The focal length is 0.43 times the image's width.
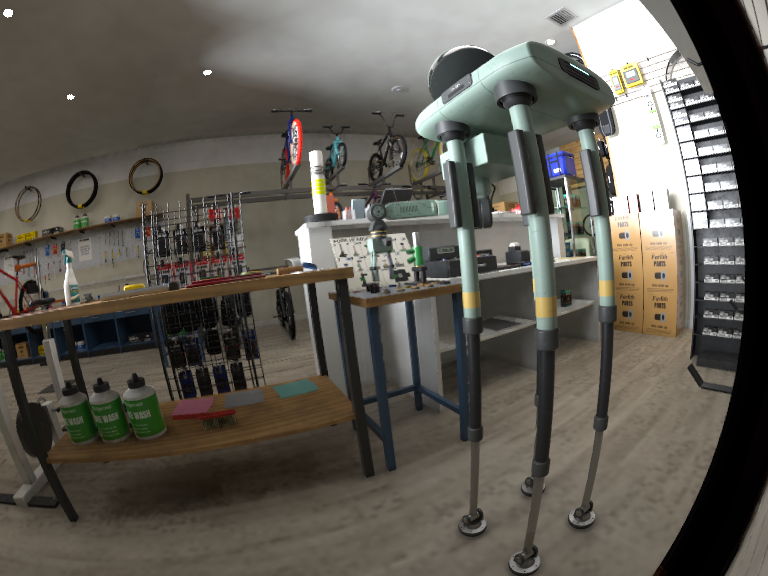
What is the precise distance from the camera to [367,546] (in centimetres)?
86.0

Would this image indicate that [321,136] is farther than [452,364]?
Yes

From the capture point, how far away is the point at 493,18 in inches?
106.78

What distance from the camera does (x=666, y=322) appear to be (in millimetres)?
2213

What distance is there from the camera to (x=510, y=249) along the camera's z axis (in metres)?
2.413

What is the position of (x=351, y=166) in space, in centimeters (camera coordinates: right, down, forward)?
(-64.3, -240.4, 622.7)

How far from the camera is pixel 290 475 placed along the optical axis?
130.5 centimetres

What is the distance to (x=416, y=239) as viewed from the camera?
154.0 cm

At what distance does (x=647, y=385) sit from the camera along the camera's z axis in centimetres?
153.7

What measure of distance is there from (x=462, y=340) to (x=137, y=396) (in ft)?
4.581

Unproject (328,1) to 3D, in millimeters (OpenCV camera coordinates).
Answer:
(-543, -2805, 2352)

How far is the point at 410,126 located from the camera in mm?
6101

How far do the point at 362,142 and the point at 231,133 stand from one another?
2.617 meters

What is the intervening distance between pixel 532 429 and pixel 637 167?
290.8 centimetres

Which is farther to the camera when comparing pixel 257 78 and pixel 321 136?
pixel 321 136

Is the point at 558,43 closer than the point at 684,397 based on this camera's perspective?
No

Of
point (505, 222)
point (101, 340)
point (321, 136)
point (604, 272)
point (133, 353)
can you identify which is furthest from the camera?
point (321, 136)

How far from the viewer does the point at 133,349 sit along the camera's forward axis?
415.1 cm

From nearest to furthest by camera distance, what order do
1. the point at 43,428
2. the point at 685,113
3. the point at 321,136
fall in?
the point at 43,428 < the point at 685,113 < the point at 321,136

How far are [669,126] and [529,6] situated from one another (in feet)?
6.334

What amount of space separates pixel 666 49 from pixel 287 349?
5.348m

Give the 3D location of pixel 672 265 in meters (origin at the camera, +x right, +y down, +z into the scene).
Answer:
(2.522, -0.197, 2.115)

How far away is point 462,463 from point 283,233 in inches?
207.07
